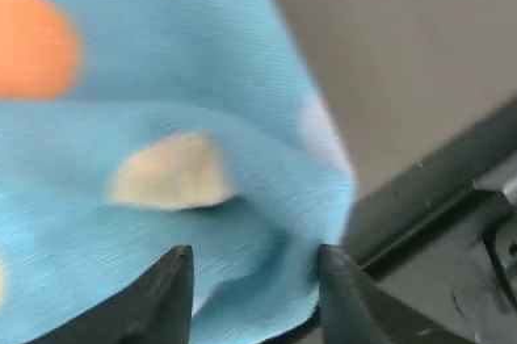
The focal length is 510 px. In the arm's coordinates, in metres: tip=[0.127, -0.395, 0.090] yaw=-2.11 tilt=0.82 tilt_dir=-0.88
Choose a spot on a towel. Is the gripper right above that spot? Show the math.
Towel: at (70, 92)
Where the gripper would land: (233, 244)
Offset right in the image ≈ -0.049 m
Offset up in the image ≈ 0.051 m
Image right, in the arm's axes = (cos(yaw), sin(yaw)) = (cos(-2.11), sin(-2.11)) = (-0.513, -0.858)
Image up, in the arm's axes = (-sin(yaw), cos(yaw)) = (0.858, -0.513)
Move = offset right · image right + offset up · image up = -0.049 · (-0.513, -0.858) + 0.051 · (0.858, -0.513) = (0.069, 0.016) m
Target = tip + move = (0.127, -0.395) + (0.069, 0.016) = (0.196, -0.379) m
Distance to move = √(0.069² + 0.016²) = 0.071 m
Lined up (within 0.02 m)? 0.071 ≥ 0.02, so no
